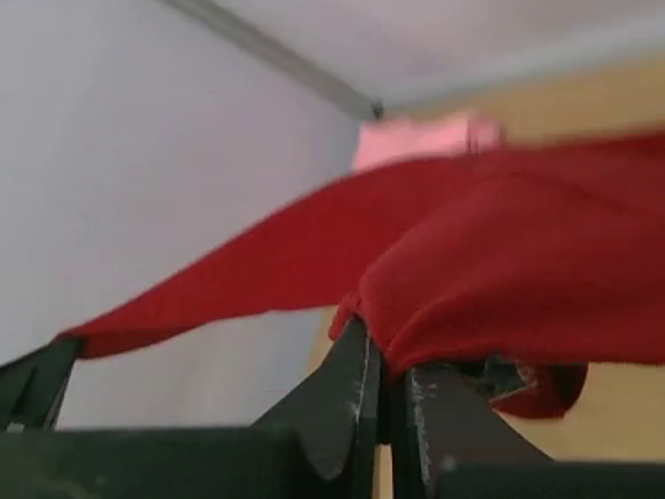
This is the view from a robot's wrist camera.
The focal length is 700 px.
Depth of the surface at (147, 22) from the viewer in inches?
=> ~34.1 inches
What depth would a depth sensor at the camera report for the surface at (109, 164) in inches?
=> ~33.2 inches
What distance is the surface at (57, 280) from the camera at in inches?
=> ~32.0 inches
